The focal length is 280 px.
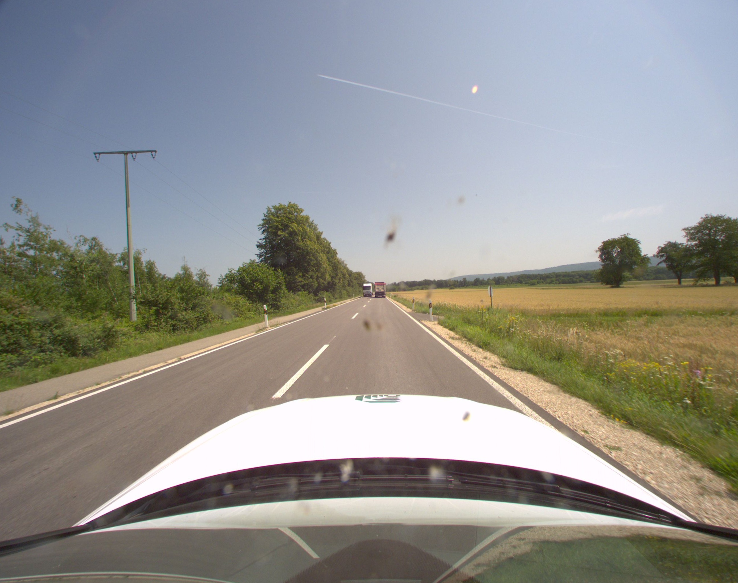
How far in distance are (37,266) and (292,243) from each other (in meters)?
25.2

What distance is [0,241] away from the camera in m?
25.7

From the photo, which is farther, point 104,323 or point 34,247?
point 34,247

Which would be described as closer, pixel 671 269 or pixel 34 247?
pixel 34 247

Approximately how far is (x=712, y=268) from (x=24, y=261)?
10548 cm

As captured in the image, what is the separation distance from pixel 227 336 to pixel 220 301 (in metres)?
7.33

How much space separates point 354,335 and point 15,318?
9025 mm

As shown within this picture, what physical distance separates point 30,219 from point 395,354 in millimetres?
37480

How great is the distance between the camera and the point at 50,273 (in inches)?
995

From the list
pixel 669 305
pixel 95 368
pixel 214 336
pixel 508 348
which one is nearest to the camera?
pixel 508 348

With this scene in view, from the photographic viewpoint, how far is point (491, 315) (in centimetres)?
1262

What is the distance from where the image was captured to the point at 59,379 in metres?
6.84

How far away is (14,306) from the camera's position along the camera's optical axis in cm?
773

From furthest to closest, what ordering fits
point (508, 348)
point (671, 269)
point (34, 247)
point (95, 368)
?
point (671, 269) → point (34, 247) → point (95, 368) → point (508, 348)

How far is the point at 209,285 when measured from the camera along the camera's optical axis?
55.3 meters

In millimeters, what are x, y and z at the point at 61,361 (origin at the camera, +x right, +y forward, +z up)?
(-8346, 7376, -1876)

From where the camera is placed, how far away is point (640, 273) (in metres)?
73.5

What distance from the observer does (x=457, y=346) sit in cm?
774

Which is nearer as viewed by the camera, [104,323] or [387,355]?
[387,355]

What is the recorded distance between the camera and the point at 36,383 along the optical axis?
21.7 ft

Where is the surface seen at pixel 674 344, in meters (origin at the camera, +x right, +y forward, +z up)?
(8.71, 8.01, -1.58)

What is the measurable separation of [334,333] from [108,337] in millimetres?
7895

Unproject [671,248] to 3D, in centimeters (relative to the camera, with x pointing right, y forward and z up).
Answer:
(7594, 7054, 1055)
